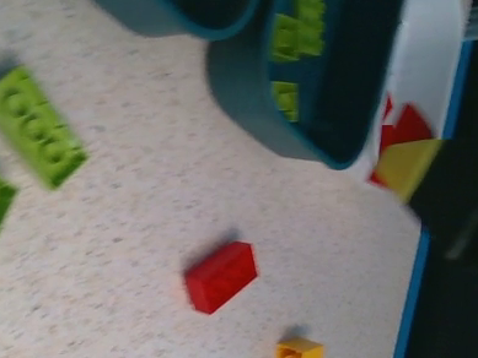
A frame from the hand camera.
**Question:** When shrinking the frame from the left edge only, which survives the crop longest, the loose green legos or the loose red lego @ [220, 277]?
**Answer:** the loose red lego

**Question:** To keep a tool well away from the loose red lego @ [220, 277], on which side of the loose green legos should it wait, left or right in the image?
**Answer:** left

